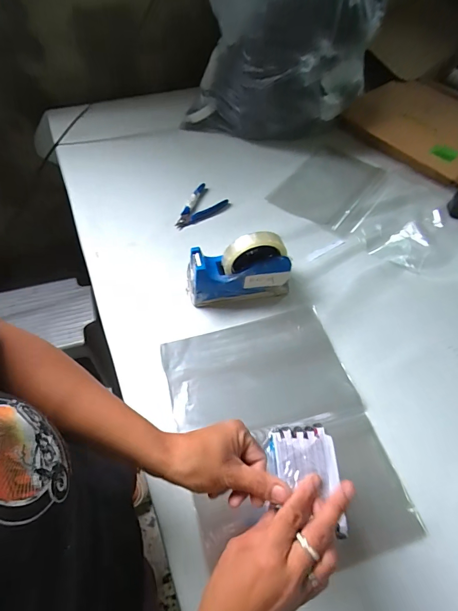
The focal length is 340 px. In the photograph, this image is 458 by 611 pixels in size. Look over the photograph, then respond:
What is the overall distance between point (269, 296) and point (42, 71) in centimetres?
79.2

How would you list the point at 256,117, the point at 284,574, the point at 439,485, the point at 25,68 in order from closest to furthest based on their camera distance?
the point at 284,574
the point at 439,485
the point at 256,117
the point at 25,68

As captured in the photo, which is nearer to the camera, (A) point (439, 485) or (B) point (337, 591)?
(B) point (337, 591)

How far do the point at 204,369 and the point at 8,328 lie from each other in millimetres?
256

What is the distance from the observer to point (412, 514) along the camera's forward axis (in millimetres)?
412

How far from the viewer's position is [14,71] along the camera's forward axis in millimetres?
812

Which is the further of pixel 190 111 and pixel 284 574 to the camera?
pixel 190 111

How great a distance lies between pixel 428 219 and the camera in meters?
0.670

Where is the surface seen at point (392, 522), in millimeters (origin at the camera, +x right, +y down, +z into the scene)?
(195, 259, 409)

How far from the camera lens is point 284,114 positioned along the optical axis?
704 millimetres

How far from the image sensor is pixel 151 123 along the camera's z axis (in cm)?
78.3

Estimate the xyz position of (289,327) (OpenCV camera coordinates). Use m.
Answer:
(0.095, 0.035, 0.535)

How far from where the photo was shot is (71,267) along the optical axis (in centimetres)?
124.3

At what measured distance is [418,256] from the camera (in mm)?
625

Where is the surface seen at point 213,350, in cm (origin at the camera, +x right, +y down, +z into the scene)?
(-2.3, 6.8, 51.5)

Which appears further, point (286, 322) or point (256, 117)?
point (256, 117)

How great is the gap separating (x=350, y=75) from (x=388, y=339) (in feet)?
1.795

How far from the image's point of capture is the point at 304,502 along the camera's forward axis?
28.9 centimetres

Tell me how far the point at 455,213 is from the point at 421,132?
21.9 centimetres

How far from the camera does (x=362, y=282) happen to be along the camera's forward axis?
602 millimetres

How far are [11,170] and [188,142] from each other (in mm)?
561

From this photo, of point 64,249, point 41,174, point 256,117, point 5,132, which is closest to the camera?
point 256,117

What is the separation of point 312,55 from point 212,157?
28.2 cm
